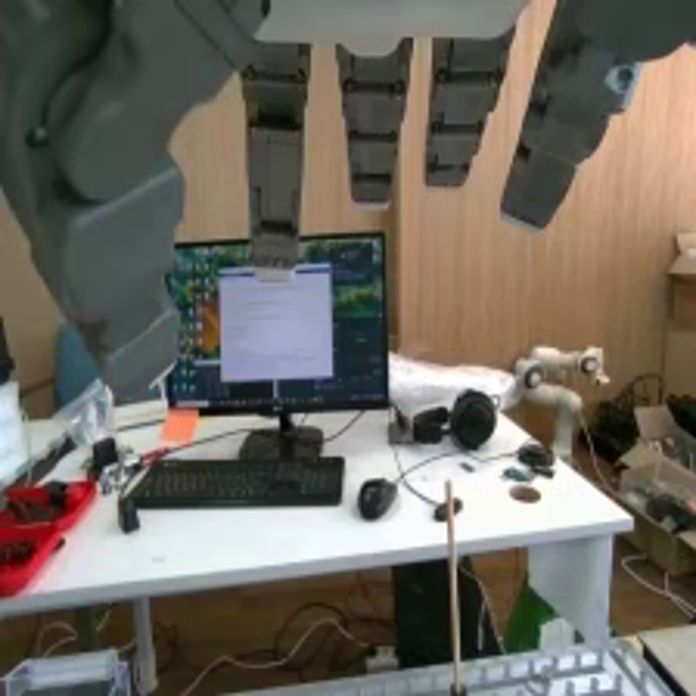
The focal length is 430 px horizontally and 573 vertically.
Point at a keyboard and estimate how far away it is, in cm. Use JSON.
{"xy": [240, 486], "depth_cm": 88.6}
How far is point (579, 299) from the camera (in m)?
2.926
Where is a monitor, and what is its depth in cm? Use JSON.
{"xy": [281, 334], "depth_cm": 103.6}
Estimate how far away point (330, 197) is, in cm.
277.3
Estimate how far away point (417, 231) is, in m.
2.604
